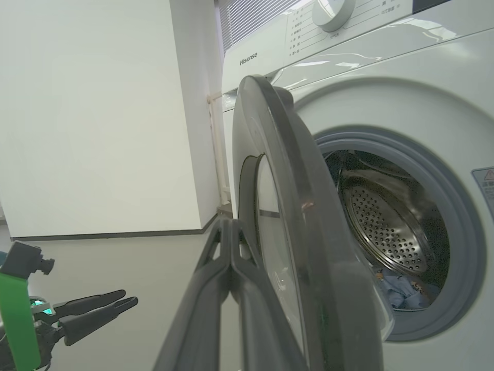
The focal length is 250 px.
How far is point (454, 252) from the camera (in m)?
0.270
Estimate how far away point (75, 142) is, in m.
1.775
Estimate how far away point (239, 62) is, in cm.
50.2
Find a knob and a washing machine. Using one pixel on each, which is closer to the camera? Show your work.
Knob: pixel (326, 14), depth: about 33.2 cm
Washing machine: pixel (408, 80), depth: about 26.2 cm
Comparison: 26.2 < 33.2
Closer: washing machine
